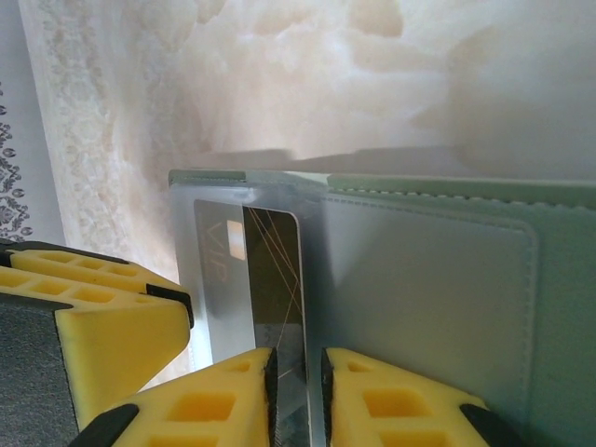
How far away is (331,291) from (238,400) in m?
0.039

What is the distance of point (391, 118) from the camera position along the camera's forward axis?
0.247ft

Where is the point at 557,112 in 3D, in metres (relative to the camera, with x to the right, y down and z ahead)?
(0.038, -0.017, 0.054)

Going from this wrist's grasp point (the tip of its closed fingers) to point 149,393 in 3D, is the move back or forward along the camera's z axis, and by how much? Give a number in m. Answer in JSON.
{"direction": "back", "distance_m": 0.026}

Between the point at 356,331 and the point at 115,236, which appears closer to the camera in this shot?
the point at 356,331

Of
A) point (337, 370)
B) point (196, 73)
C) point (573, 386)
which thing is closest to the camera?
point (573, 386)

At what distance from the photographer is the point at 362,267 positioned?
0.086 m

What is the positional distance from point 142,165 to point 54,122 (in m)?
0.303

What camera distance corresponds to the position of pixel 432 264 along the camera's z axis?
0.072m

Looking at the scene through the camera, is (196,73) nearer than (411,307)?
No

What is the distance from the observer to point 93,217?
338mm

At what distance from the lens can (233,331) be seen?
0.117m

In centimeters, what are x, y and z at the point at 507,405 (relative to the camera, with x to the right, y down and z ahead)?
(3.8, 3.2, 6.5)

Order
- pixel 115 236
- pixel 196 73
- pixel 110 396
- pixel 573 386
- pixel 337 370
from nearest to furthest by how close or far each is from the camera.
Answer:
pixel 573 386 < pixel 337 370 < pixel 110 396 < pixel 196 73 < pixel 115 236

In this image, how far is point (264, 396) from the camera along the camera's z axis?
76mm

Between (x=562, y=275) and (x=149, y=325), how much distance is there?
0.338 feet

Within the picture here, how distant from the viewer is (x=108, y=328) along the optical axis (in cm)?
9.8

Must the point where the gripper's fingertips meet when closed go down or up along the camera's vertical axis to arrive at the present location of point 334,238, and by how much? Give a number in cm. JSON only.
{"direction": "up", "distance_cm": 3.2}

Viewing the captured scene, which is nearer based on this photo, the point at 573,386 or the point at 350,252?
the point at 573,386

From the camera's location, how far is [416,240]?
0.074 meters

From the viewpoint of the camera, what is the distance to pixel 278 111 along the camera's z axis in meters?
0.103

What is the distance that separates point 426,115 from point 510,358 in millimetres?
46

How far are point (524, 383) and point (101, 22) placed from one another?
0.260 m

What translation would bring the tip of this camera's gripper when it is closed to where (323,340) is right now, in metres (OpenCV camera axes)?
(0.006, -0.004, 0.008)

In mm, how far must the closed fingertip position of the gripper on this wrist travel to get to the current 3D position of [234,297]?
31

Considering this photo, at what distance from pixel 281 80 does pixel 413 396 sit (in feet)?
0.271

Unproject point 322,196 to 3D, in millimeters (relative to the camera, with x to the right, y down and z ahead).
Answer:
(6, -8, 93)
